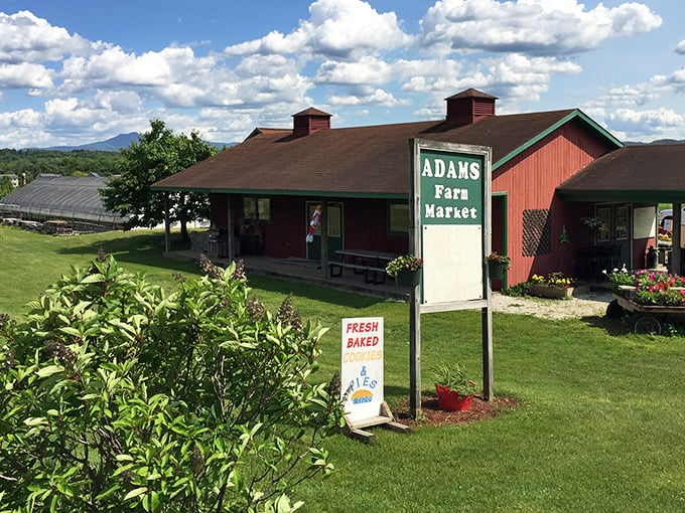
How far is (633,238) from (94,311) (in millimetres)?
20691

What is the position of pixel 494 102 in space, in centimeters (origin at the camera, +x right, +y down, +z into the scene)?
(490, -500, 2306)

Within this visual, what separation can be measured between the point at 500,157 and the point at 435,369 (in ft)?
30.0

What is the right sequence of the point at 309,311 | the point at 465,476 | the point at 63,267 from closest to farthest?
the point at 465,476 → the point at 309,311 → the point at 63,267

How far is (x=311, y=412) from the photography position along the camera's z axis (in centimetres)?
405

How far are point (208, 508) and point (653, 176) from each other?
696 inches

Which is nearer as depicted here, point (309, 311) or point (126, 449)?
point (126, 449)

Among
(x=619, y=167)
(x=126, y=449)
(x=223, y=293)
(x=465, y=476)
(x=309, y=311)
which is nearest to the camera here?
(x=126, y=449)

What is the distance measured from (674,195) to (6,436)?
17060mm

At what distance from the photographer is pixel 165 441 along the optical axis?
3.28 m

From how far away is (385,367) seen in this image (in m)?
11.7

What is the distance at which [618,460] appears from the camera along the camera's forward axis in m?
7.12

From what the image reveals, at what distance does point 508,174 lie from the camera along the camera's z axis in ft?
61.3

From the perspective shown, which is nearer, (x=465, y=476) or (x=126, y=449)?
(x=126, y=449)

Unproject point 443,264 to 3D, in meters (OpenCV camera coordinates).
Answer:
(1.24, 0.09, 8.74)

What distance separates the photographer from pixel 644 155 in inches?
825

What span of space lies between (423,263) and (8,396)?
18.7 feet

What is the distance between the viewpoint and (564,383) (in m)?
10.9

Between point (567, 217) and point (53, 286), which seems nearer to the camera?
point (53, 286)

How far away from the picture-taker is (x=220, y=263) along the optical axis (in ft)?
83.0

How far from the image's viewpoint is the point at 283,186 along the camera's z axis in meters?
21.7

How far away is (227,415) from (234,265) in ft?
2.81

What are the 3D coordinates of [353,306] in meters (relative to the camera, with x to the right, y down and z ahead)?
(0.26, 1.23, 17.53)
